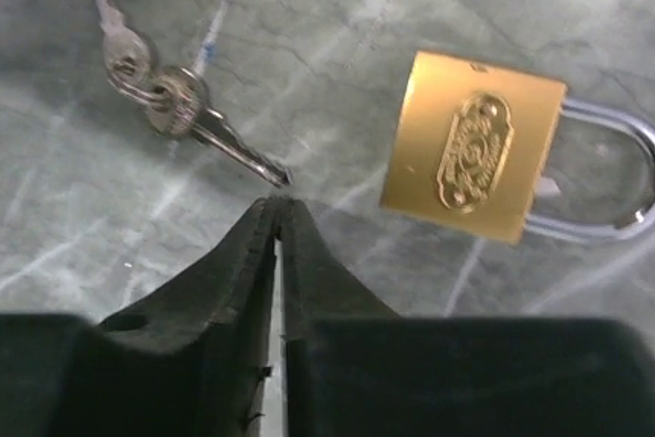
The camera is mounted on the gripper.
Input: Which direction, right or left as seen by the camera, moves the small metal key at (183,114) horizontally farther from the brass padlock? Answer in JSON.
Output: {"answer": "left"}
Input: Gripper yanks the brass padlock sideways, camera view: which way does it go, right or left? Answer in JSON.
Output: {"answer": "left"}
